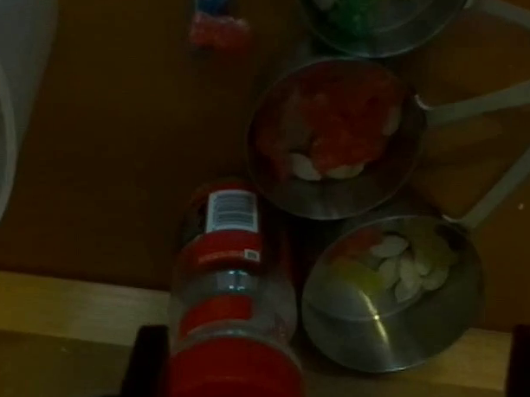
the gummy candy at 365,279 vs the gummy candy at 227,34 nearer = the gummy candy at 227,34
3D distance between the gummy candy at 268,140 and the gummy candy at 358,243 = 3 in
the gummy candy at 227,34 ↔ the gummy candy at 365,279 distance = 6 in
